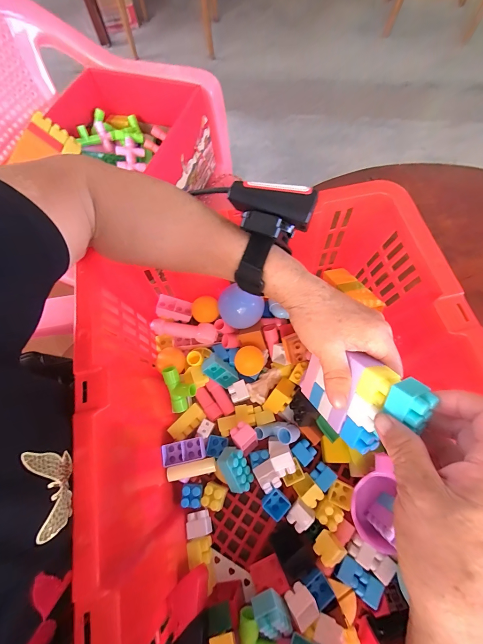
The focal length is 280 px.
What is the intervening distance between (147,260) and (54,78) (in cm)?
66.9

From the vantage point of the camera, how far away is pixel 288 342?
1.091 feet

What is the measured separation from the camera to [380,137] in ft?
4.169

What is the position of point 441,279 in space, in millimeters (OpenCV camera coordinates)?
(188, -39, 262)

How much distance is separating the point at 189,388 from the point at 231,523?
0.163m

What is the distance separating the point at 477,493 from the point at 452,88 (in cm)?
196.9

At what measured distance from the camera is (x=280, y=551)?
1.036 feet

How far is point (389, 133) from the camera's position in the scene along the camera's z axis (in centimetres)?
125.3

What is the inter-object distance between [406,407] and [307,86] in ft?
5.821

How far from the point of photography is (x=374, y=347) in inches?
8.68

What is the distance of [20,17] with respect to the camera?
1.702ft

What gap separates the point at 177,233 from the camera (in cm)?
23.8

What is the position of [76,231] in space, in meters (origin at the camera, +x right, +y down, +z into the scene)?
(-0.133, -0.072, 0.224)

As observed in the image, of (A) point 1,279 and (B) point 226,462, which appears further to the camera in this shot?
(B) point 226,462

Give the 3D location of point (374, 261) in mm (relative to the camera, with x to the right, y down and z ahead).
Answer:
(161, -73, 338)

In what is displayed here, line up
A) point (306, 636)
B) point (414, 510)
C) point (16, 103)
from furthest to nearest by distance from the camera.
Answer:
point (16, 103) → point (306, 636) → point (414, 510)

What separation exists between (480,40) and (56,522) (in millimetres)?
2279

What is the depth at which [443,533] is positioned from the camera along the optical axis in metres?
0.137

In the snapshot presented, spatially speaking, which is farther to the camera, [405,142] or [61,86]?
[405,142]

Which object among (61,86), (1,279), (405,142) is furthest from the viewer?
(405,142)

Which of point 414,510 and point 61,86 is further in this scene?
point 61,86

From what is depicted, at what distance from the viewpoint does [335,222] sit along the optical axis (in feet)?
1.084

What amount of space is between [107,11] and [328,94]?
1195 millimetres
